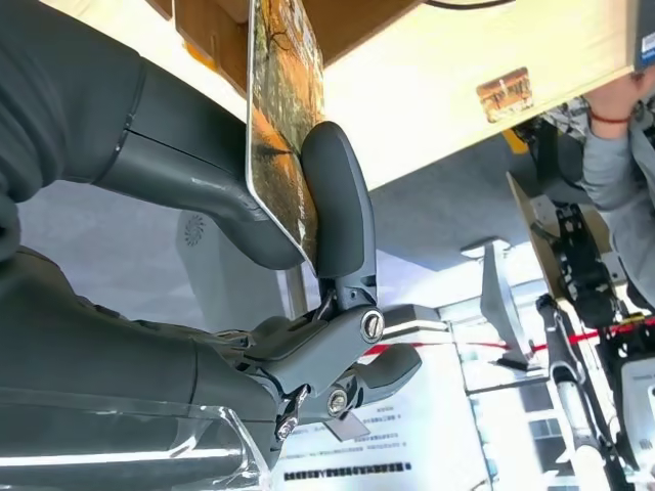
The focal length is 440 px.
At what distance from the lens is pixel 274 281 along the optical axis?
4.169 feet

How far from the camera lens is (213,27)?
0.238m

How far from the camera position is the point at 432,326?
242.30 inches

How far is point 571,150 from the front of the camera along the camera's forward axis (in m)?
0.978

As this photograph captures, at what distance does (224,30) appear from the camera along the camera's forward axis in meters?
0.246

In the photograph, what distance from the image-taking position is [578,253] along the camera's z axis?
1763 millimetres

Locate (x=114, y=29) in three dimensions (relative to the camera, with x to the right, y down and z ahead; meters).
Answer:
(-0.164, -0.167, 0.338)

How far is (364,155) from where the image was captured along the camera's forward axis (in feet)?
1.903

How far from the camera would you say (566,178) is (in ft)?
3.201

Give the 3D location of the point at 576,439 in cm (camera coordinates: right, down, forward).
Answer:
(96.2, 74.9, 167.6)

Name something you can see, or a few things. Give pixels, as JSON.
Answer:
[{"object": "room key card", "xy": [279, 113]}]
